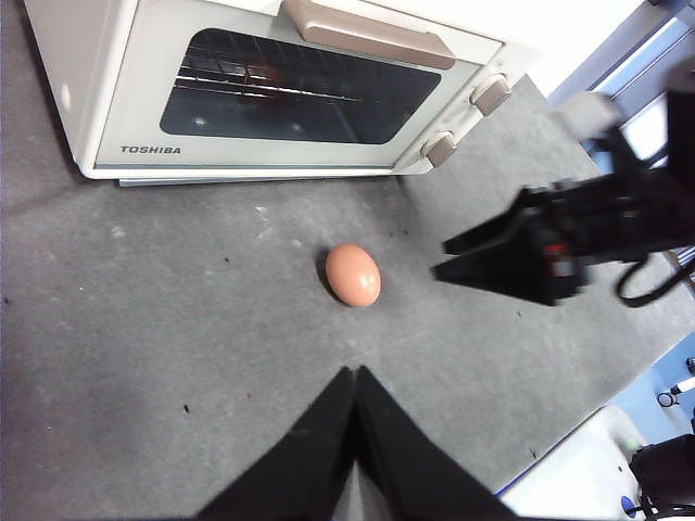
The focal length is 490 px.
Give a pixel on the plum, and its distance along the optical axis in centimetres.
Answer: I don't see a plum.
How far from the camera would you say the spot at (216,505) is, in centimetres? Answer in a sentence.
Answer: The spot at (216,505) has a depth from the camera of 7.0 centimeters.
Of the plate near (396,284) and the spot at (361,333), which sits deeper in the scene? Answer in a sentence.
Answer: I can't spot any plate.
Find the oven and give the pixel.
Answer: (129,87)
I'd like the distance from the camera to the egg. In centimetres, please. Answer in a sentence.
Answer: In this image, the depth of the egg is roughly 42.1 centimeters.
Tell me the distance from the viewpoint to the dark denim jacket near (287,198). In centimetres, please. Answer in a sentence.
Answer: I can't find the dark denim jacket in this picture.
